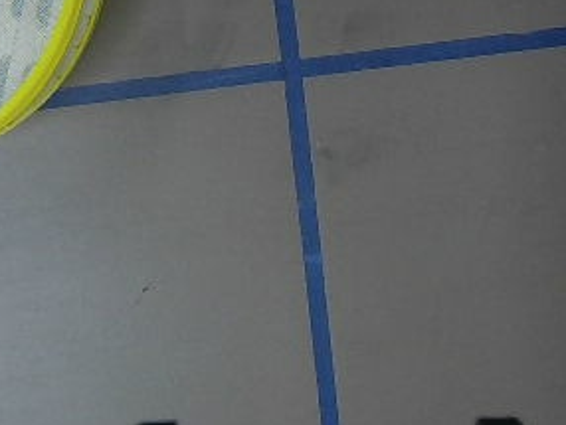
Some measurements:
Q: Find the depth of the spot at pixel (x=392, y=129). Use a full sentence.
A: From the viewpoint of this photo, the spot at pixel (x=392, y=129) is 484 mm away.
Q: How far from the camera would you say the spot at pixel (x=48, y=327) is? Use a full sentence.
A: Relative to the camera, the spot at pixel (x=48, y=327) sits at a depth of 504 mm.
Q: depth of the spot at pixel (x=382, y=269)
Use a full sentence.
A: The spot at pixel (x=382, y=269) lies at roughly 501 mm from the camera.
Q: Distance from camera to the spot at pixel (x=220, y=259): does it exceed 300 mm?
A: yes
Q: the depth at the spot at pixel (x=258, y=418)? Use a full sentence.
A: In camera coordinates, the spot at pixel (x=258, y=418) has a depth of 518 mm.
